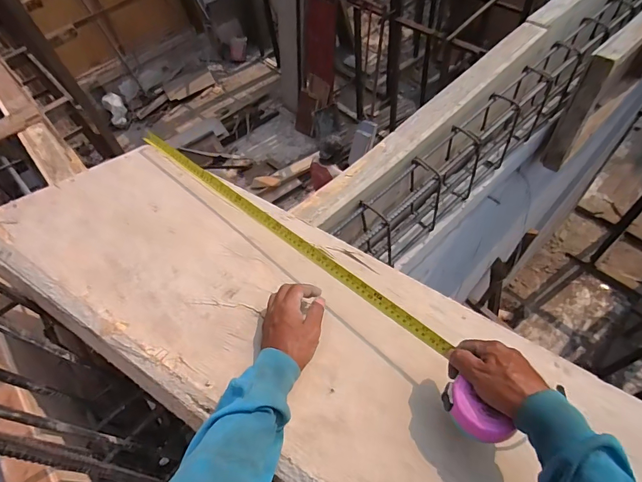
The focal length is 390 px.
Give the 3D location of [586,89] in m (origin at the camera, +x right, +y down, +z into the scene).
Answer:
(0.759, -0.432, 1.114)

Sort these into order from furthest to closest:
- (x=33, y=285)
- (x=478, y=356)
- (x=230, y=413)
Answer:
1. (x=33, y=285)
2. (x=478, y=356)
3. (x=230, y=413)

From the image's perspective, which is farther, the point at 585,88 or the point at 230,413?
the point at 585,88

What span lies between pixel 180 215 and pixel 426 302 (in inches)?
17.65

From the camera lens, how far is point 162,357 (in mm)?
502

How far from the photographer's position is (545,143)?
133.6cm

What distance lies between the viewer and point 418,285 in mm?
647

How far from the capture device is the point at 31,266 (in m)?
0.583

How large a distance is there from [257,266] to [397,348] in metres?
0.252

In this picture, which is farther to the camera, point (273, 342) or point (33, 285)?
point (33, 285)

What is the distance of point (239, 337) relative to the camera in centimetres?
54.2

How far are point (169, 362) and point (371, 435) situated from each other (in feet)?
0.879

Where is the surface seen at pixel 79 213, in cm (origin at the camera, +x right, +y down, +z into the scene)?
(-41.3, -4.8, 66.8)

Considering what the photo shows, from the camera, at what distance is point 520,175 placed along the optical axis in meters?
1.397

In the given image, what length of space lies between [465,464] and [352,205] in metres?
0.530

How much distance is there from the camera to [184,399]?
0.481 meters

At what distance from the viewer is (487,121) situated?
116.0 centimetres

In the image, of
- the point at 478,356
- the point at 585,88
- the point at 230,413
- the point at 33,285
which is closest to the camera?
the point at 230,413

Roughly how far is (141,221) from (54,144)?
1.837 ft

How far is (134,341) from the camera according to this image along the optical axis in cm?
51.4

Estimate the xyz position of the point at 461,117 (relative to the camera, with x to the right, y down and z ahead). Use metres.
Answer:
(0.355, -0.312, 0.984)

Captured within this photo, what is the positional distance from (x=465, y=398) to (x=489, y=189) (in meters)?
0.928

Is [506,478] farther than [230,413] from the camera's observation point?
Yes
